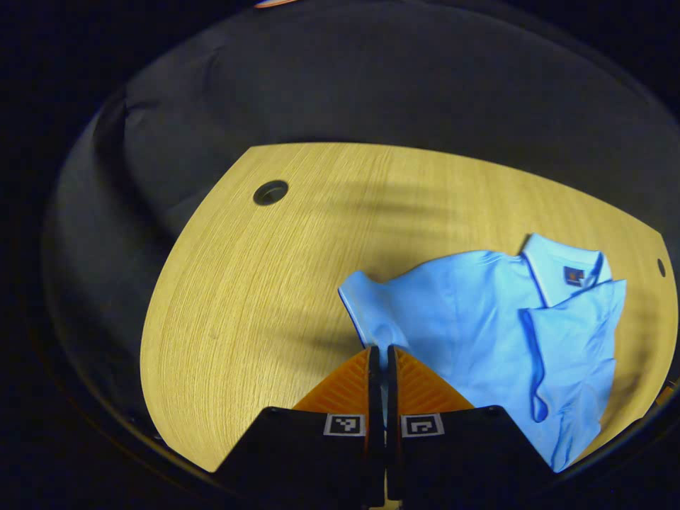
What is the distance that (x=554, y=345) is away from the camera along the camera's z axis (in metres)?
0.130

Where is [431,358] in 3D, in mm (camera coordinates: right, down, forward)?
(75, 102, 164)

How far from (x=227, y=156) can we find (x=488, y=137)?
0.492 meters

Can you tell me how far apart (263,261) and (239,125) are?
321 millimetres

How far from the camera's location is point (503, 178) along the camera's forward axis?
0.852ft

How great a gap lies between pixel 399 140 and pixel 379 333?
0.317 meters

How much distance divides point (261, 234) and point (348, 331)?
17.2 cm

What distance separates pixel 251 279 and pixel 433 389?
221mm

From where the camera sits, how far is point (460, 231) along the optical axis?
227 millimetres

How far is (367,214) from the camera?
263 mm

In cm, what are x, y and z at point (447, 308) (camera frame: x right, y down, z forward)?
(9.7, 5.6, 18.4)

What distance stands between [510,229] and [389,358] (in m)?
0.225

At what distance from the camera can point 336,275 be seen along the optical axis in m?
0.228

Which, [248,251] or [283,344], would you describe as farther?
[248,251]

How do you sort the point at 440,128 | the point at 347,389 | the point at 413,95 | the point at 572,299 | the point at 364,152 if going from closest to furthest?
1. the point at 347,389
2. the point at 572,299
3. the point at 413,95
4. the point at 440,128
5. the point at 364,152

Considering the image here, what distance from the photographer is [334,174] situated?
12.29 inches

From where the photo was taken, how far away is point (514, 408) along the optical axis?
0.117 metres

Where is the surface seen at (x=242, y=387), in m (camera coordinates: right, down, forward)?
(-0.110, 0.151, 0.181)

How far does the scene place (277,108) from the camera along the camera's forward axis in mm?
294

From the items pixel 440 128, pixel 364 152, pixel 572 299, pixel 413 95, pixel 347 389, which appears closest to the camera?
pixel 347 389

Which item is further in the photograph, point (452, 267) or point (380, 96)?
point (380, 96)

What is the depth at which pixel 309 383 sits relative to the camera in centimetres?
17.3
